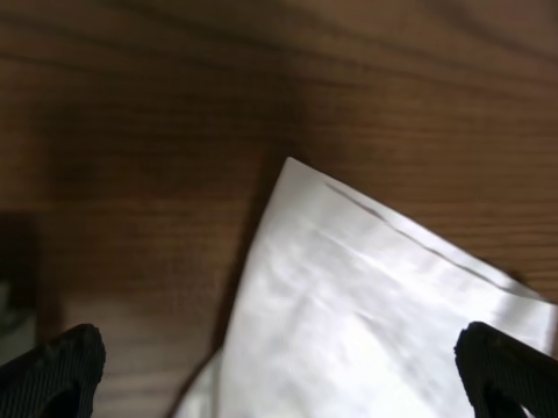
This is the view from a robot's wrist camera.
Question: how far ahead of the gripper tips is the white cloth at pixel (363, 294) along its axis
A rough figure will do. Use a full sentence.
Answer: The forward distance from the fingertips along the gripper's axis to the white cloth at pixel (363, 294) is 0.07 meters.

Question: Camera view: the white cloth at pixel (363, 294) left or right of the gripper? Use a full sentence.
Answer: Horizontally, the white cloth at pixel (363, 294) is offset from the gripper to the right.

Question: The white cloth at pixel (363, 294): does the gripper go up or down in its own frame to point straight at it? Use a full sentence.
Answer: To aim directly at the white cloth at pixel (363, 294), the end effector must shift, in its own frame, down.

